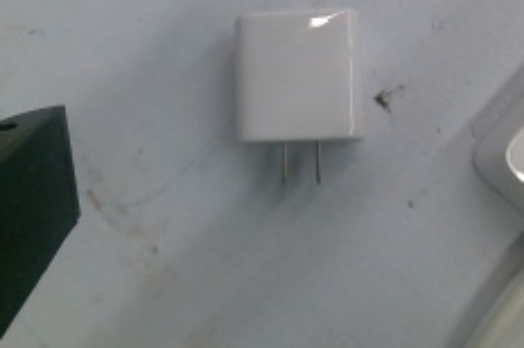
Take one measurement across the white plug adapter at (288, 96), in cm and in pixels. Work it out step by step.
Physical size ≈ 4.3 cm
Edges: (235, 99), (354, 94)
Size in the image = √((354 - 235)² + (99 - 94)²) = 119 px
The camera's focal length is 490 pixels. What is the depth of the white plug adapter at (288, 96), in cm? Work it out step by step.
Depth = focal length × physical size / size in the image = 490 × 4.3 / 119 = 17.7 cm
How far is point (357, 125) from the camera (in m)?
0.175
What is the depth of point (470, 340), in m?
0.183
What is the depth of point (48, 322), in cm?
19.8
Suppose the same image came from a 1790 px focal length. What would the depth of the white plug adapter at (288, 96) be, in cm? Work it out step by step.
Depth = focal length × physical size / size in the image = 1790 × 4.3 / 119 = 64.7 cm
